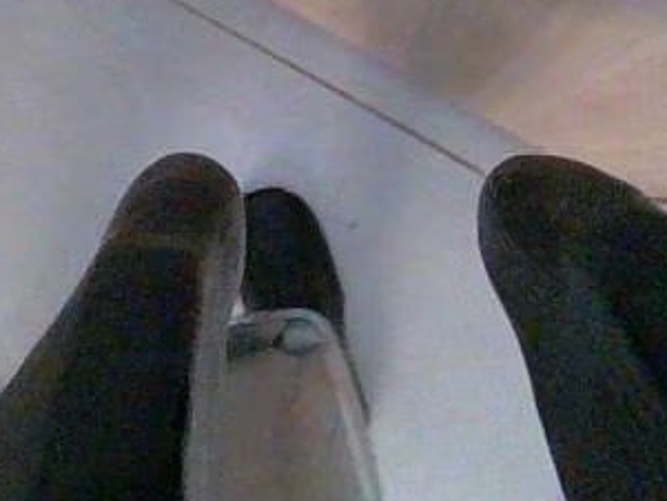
### What distance separates the point at <240, 72> from the camera (centimetres)? Format: JSON
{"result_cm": 61.5}

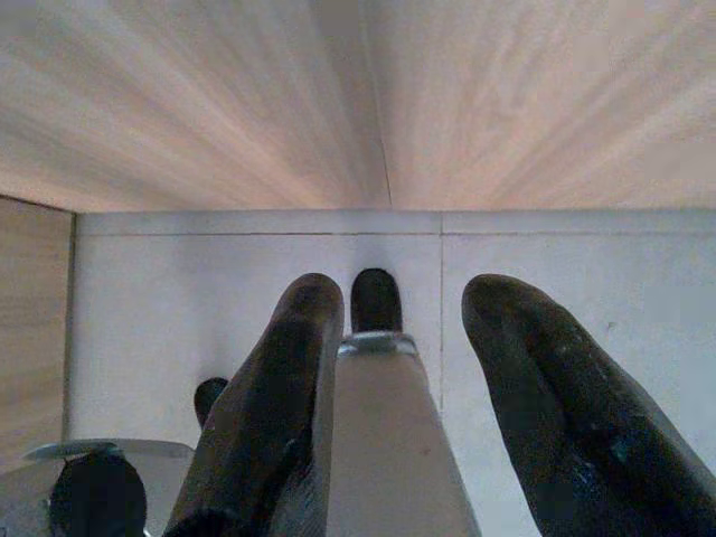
### What distance separates the point at <167, 399> from the camera (centimetres)? Format: JSON
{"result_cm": 68.0}

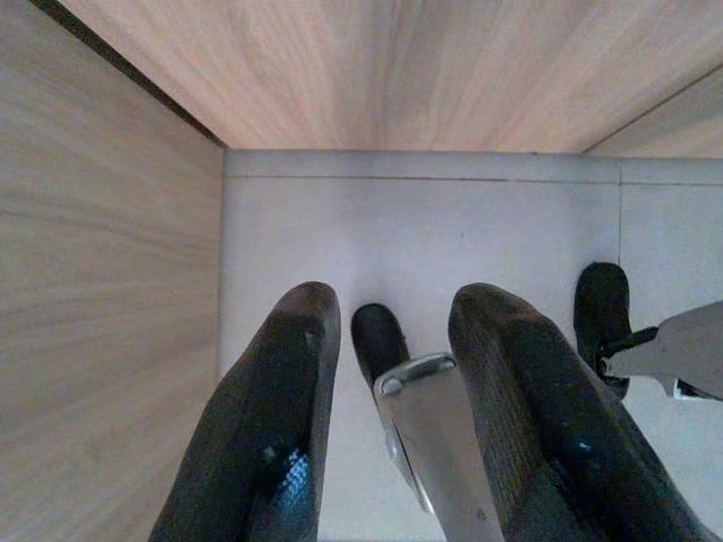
### What distance separates the point at <94, 276> from the camera (centimetres)? Format: JSON
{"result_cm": 36.0}

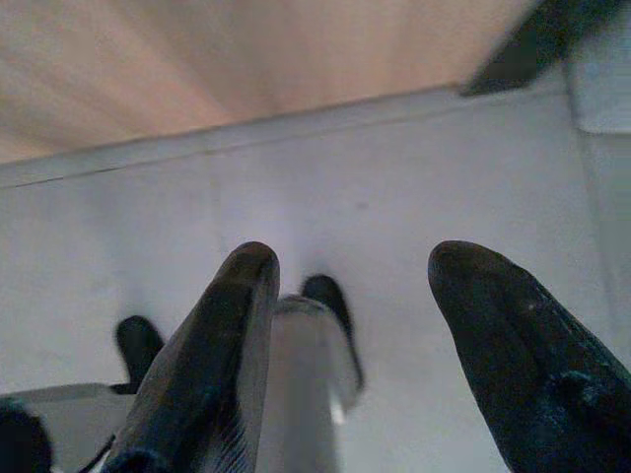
### What distance separates the point at <260, 60> from the camera (centimetres)? Format: JSON
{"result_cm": 42.2}

